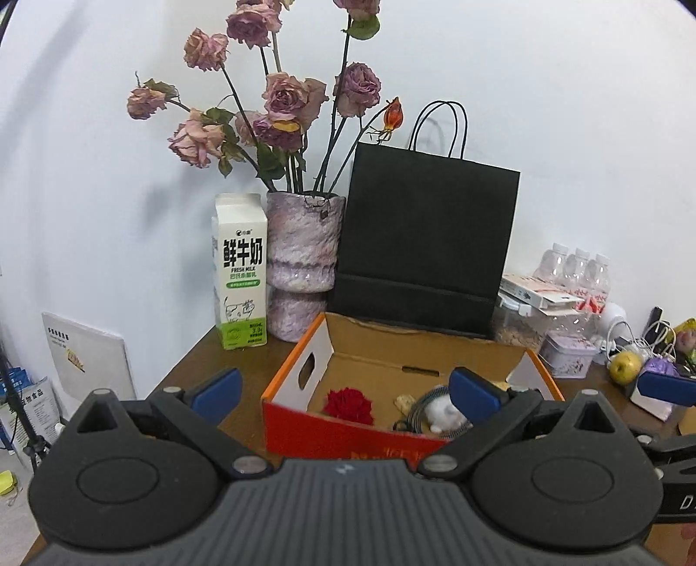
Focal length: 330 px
How much farther from the viewer is point (90, 348) than point (357, 209)? In cm, please.
=> 25 cm
What's the z-distance of point (401, 195) from the camera? In cm, please.
=> 45 cm
I need the actual distance from point (428, 106) to point (262, 287), not the on-screen one. In cm, please.
=> 42 cm
Roughly how far is point (90, 348) from point (339, 173) in the actual scene? In cm, please.
=> 84 cm
